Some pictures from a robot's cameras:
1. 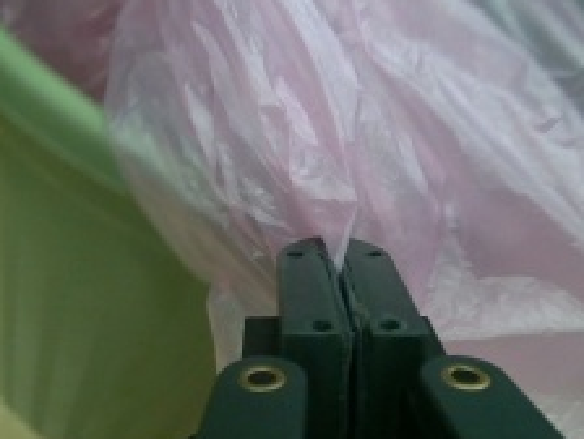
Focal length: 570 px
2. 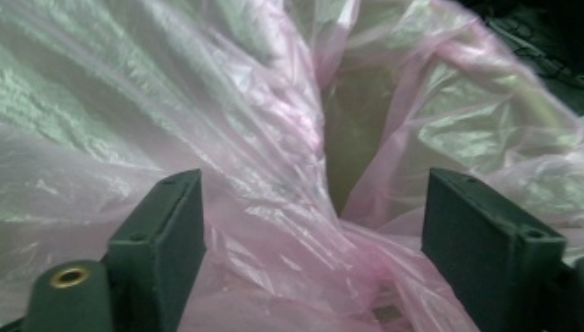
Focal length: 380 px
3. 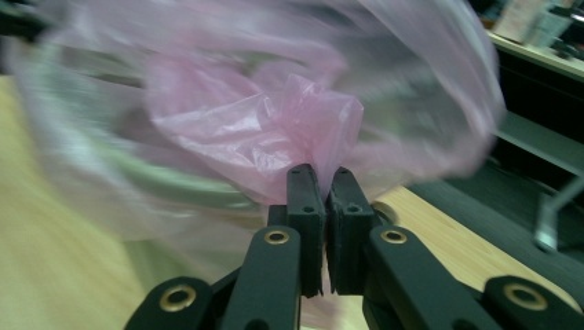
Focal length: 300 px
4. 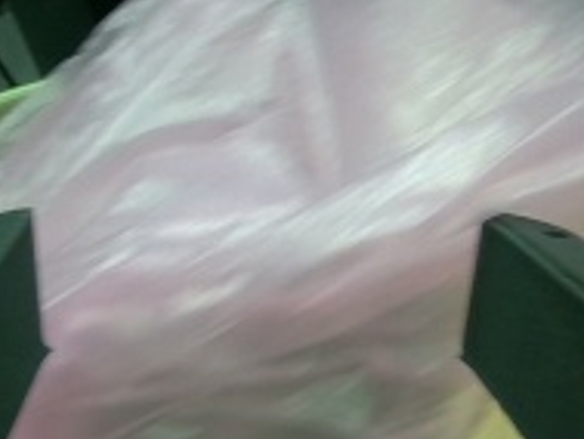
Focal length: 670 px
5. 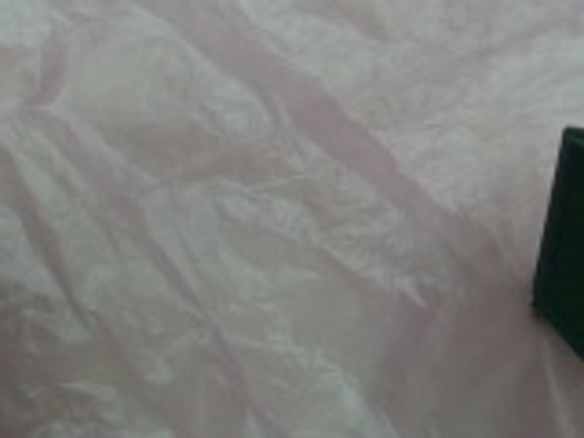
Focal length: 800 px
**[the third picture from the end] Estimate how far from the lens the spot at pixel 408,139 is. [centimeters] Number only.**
13.2

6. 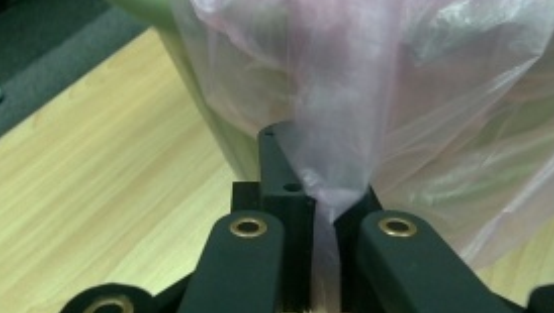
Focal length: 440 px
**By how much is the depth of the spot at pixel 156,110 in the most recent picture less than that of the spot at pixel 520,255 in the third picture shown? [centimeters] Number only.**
95.3

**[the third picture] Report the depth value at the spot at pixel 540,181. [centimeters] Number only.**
176.3

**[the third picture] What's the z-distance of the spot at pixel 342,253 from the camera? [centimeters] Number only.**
7.6

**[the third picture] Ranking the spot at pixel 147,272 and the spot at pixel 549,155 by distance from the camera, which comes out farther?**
spot at pixel 549,155

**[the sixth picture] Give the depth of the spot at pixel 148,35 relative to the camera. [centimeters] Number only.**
44.2

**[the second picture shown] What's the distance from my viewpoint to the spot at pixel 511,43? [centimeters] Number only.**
163.3

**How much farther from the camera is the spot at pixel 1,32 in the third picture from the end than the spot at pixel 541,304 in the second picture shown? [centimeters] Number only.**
217.3

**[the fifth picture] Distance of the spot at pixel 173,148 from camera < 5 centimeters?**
no

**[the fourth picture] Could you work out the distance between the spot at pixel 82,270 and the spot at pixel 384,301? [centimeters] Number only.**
6.4

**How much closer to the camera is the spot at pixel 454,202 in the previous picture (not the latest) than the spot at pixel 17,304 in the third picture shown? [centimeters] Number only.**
12.5

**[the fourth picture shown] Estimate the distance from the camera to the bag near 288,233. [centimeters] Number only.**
12.8

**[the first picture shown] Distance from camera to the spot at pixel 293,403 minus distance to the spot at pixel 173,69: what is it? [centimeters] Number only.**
-5.9

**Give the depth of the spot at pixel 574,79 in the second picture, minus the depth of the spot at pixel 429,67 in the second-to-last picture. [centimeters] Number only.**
145.5

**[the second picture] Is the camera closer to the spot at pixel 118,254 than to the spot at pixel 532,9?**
yes

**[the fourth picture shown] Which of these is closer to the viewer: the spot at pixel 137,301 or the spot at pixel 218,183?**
spot at pixel 137,301

